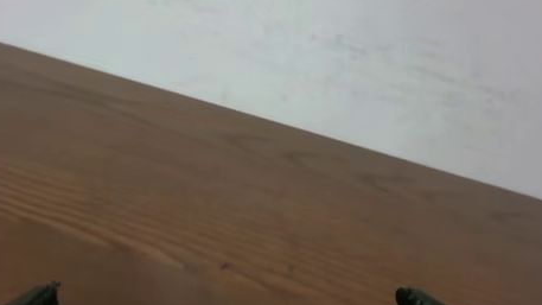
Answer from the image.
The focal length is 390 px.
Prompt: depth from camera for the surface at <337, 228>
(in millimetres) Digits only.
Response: 428

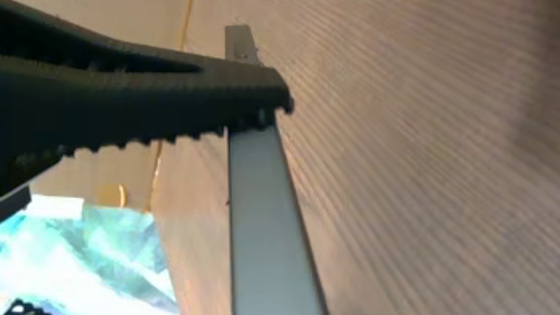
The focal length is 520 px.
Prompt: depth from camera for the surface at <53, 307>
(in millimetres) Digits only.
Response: 849

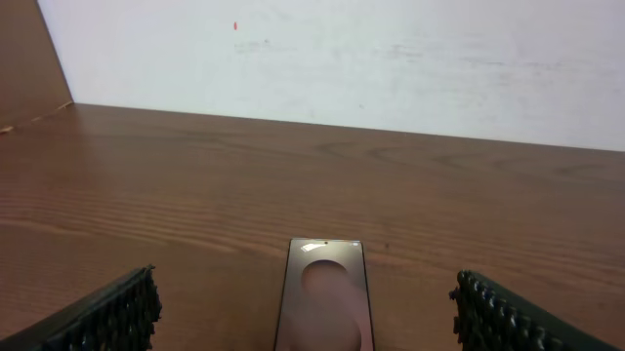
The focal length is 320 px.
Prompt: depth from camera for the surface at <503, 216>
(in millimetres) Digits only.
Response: 402

